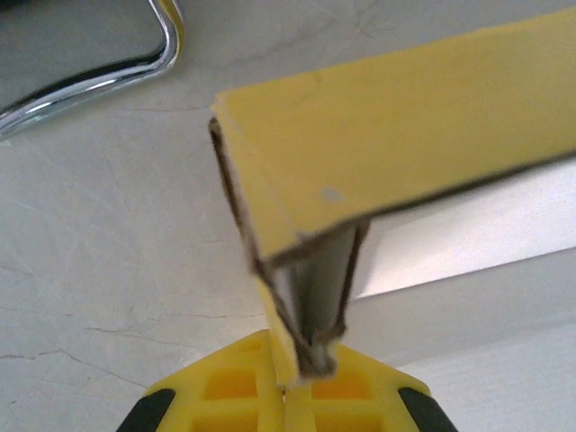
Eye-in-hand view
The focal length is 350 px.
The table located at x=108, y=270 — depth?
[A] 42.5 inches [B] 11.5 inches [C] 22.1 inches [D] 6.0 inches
[D] 6.0 inches
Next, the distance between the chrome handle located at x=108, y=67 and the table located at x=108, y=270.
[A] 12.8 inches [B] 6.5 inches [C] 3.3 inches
[C] 3.3 inches
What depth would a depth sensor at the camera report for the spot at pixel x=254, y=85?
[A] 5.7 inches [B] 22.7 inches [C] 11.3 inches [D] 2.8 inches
[A] 5.7 inches
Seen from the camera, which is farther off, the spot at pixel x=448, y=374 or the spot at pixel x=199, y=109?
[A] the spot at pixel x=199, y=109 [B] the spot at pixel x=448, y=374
[B] the spot at pixel x=448, y=374
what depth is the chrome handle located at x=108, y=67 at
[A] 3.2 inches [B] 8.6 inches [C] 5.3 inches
[C] 5.3 inches
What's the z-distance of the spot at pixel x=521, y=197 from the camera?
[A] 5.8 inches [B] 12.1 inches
[A] 5.8 inches
